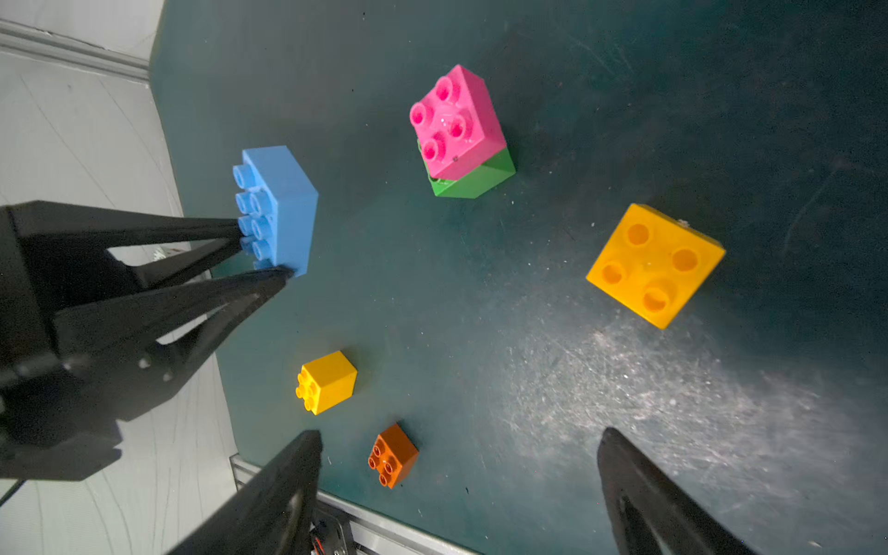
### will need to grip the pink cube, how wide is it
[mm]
36

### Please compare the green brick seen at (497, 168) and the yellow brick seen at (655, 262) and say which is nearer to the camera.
yellow brick

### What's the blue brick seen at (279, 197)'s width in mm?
35

